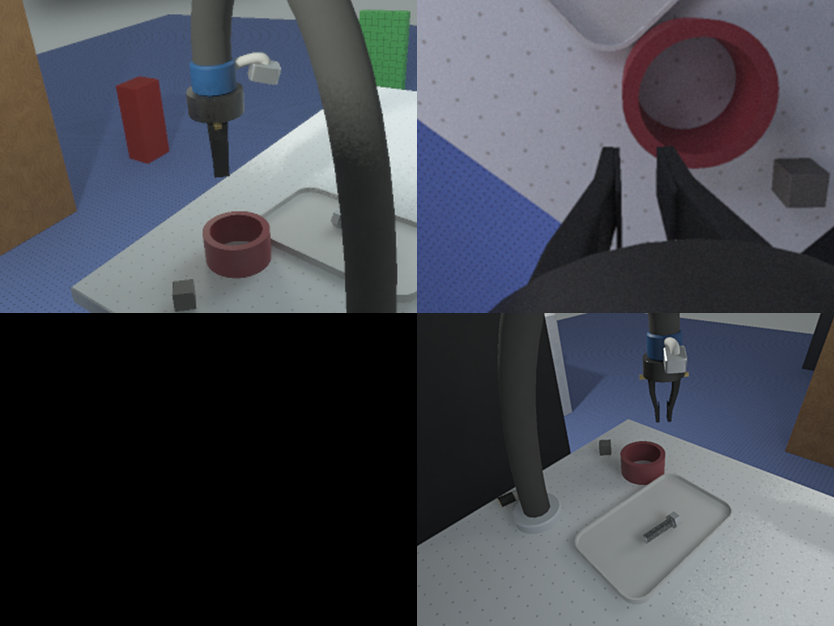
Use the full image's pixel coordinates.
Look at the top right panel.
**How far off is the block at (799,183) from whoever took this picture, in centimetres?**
~25.2cm.

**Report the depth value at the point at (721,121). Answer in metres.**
~0.248m.

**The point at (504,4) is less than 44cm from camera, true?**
Yes.

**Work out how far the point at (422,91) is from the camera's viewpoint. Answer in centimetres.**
~24.8cm.

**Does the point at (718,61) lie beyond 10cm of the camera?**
Yes.

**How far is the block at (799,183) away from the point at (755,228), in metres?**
~0.067m.

